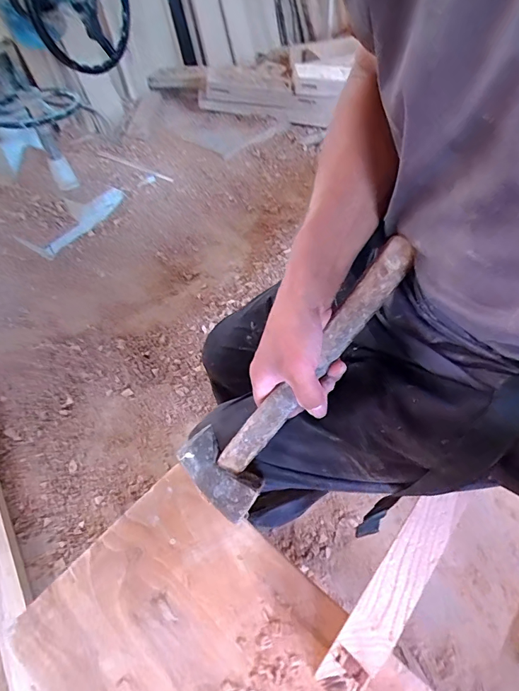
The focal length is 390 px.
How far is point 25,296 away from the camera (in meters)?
1.347

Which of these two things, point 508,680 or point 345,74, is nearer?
point 508,680

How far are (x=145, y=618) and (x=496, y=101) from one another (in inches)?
19.31

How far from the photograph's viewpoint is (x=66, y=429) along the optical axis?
1045 millimetres

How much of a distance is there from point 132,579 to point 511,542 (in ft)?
2.774

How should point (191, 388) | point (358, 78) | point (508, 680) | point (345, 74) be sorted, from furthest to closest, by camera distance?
point (345, 74) → point (191, 388) → point (508, 680) → point (358, 78)

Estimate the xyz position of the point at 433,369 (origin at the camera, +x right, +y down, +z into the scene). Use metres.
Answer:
(0.160, 0.022, 0.360)

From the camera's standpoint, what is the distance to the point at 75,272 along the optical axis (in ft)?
4.586

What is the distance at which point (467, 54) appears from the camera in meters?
0.198

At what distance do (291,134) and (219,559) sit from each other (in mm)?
2011

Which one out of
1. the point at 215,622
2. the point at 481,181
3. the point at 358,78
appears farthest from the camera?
the point at 215,622

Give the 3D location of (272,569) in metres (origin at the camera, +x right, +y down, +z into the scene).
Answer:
(0.014, 0.237, 0.414)

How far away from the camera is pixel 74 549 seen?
0.862 m

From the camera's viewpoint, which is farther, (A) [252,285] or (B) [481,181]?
(A) [252,285]

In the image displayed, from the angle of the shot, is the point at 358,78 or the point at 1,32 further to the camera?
the point at 1,32

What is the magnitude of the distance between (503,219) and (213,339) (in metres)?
0.453

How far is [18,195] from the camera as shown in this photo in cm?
146.7

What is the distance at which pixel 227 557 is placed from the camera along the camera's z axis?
1.372ft

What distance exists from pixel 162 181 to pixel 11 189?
568 millimetres

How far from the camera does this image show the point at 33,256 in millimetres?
1411

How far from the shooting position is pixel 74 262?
1406mm

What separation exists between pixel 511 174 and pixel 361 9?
0.659ft

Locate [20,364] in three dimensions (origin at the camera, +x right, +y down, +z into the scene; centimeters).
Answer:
(-72.6, 5.7, 119.7)
